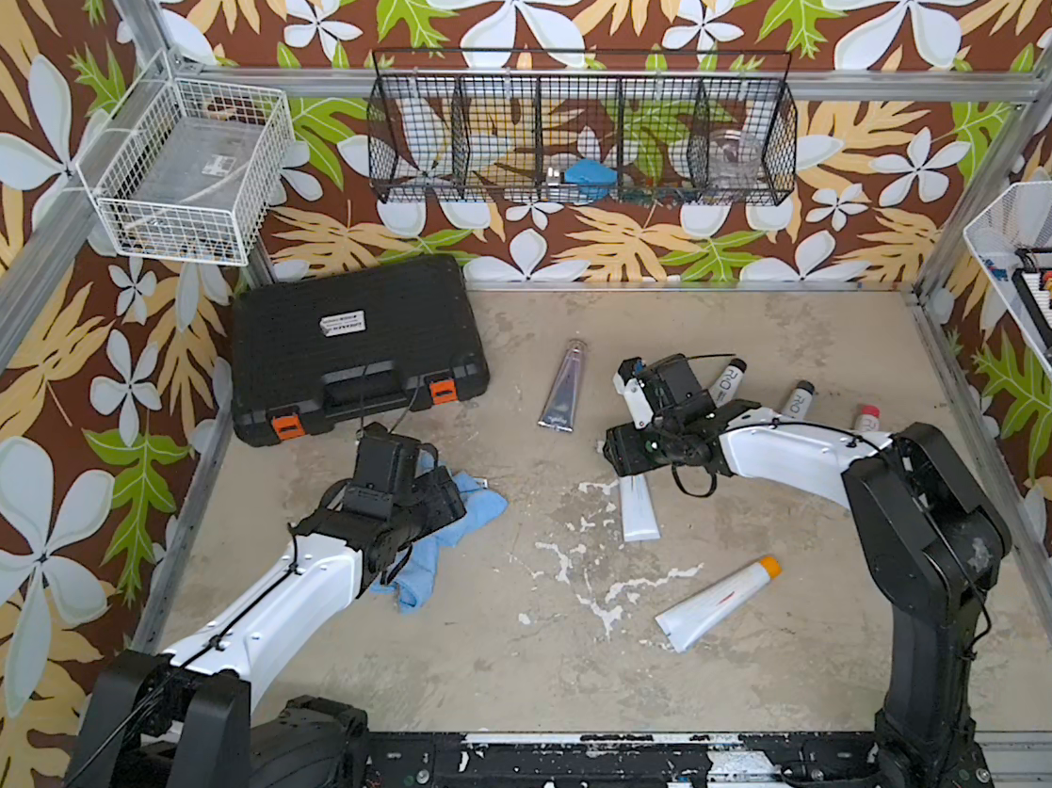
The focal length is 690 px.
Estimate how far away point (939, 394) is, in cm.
110.2
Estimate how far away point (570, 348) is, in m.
1.117
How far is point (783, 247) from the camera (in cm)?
121.1
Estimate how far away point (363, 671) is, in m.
0.832
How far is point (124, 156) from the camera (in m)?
0.812
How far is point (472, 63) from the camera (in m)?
0.946
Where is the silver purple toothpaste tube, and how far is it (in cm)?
(558, 414), 105.7 cm
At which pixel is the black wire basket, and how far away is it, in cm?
(519, 125), 100.4 cm
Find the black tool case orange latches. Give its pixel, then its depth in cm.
(332, 346), 107.0 cm
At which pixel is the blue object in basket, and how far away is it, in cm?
(595, 178), 96.7 cm
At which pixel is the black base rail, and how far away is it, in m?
(836, 772), 0.758 m
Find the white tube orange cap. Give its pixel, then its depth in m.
(684, 619), 0.863 m
